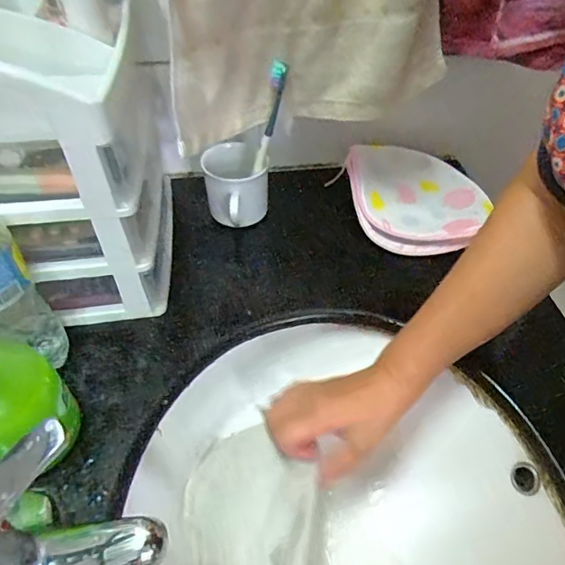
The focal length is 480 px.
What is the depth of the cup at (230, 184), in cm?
58.0
